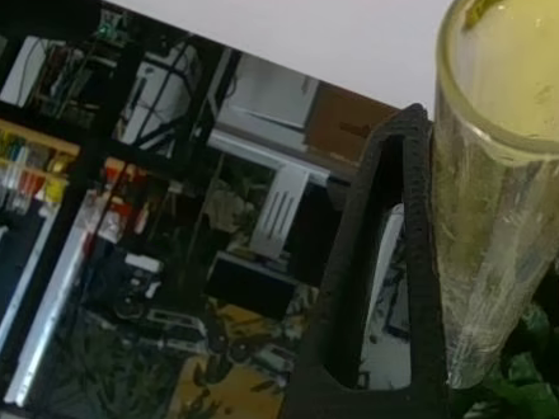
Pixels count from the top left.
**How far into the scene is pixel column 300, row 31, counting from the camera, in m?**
0.394 m

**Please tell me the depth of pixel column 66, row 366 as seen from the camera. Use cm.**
392.2 cm

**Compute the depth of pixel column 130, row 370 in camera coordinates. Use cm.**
392.4 cm

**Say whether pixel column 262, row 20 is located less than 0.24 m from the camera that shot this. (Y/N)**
N

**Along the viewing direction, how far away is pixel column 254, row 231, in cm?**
293.4 cm

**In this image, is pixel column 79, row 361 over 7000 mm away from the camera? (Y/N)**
N

